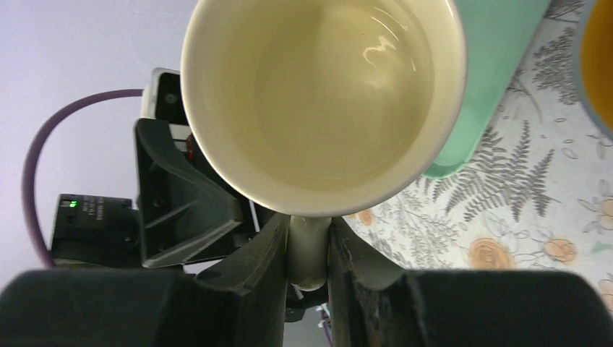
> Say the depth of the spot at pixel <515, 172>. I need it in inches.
9.5 inches.
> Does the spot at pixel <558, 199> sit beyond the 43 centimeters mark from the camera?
No.
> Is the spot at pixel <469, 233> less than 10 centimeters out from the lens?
No.
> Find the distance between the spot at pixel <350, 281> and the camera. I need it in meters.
0.071 meters.
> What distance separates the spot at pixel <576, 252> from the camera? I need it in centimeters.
21.0 centimeters.
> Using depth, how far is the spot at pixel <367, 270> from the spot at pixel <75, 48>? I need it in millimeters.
607 millimeters.
